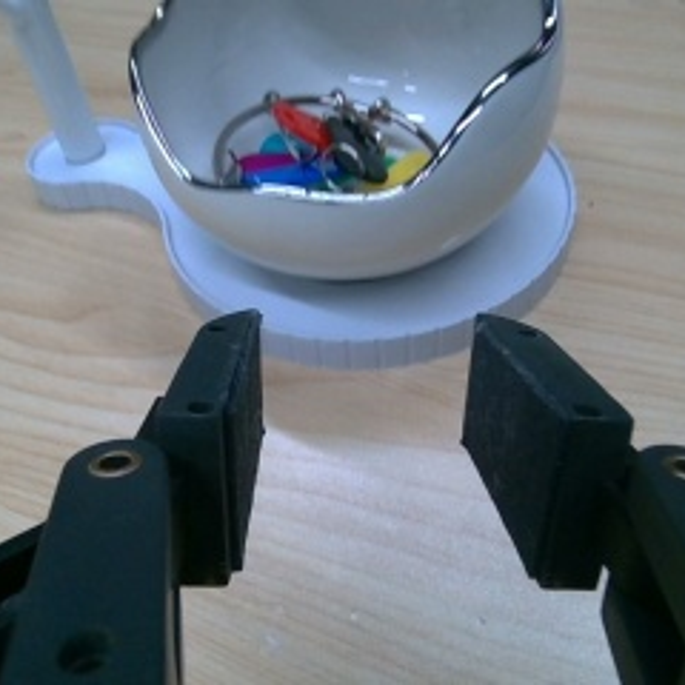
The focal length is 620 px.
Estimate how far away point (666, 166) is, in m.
0.27
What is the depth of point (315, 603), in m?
0.17
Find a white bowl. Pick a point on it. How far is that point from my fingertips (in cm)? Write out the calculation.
Where the fingertips would meet: pixel (364, 378), depth ≈ 11.2 cm
White bowl: pixel (458, 58), depth ≈ 22.8 cm
Ahead = object depth - fingertip depth = 22.8 - 11.2 = 11.6 cm
Right of the fingertips ≈ 4.4 cm
Down from the fingertips ≈ -11.1 cm
Straight-line distance = √(ahead² + right² + down²) = √(11.6² + 4.4² + (-11.1)²) = 16.6 cm
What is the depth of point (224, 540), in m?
0.08
